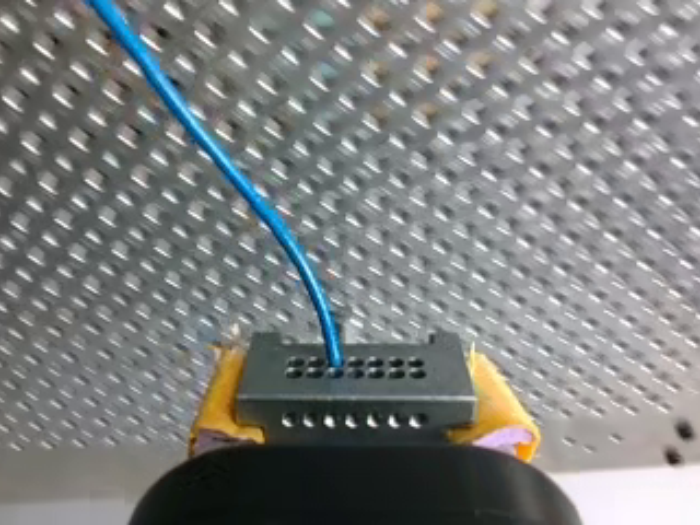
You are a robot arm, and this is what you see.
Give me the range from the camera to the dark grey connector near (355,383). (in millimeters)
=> 113 millimeters
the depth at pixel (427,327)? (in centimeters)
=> 35.0 centimeters
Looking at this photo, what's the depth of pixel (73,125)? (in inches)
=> 10.6 inches
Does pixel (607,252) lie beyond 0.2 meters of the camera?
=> yes
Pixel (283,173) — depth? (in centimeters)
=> 28.7 centimeters
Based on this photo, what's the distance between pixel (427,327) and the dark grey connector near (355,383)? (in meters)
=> 0.241 meters
